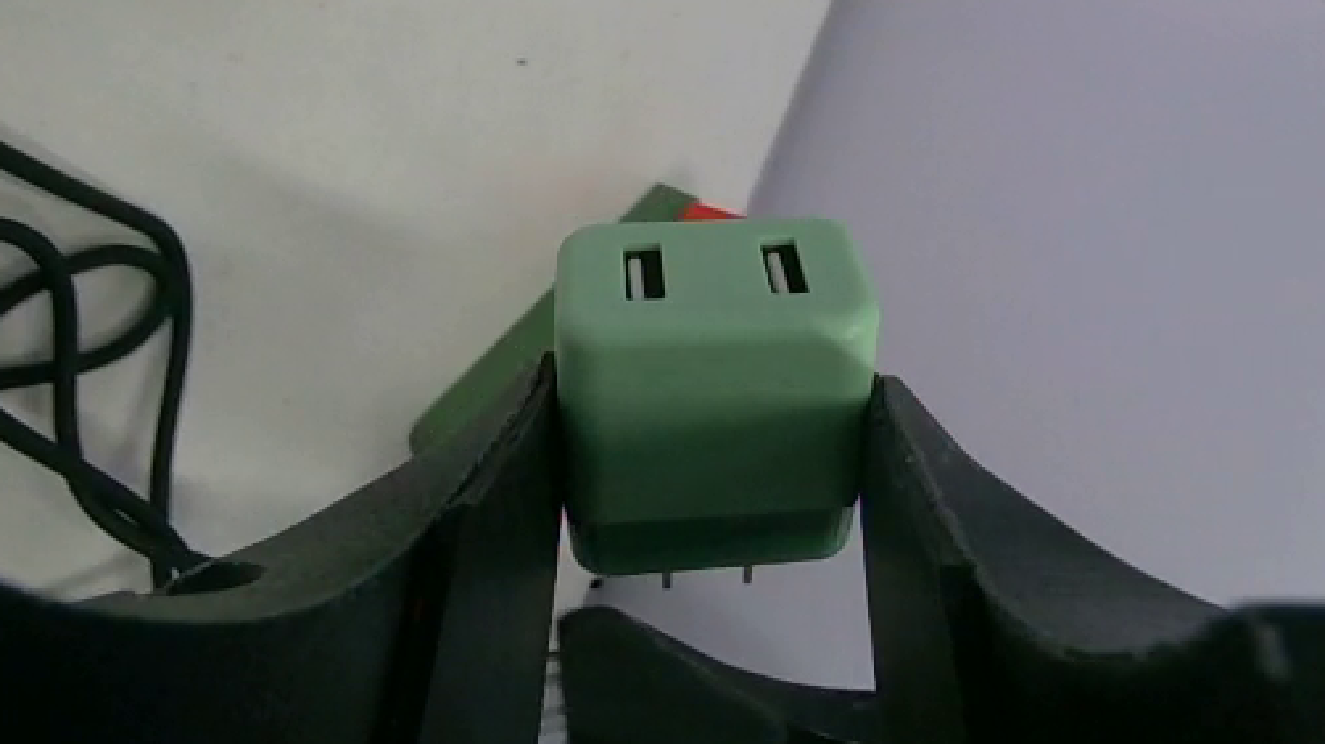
1. the teal plug, width
Answer in a sentence.
Measured across, the teal plug comes to 38 millimetres.
2. If I'm looking through this camera, how far away is the teal plug? Answer in a sentence.
The distance from the camera to the teal plug comes out to 122 millimetres.
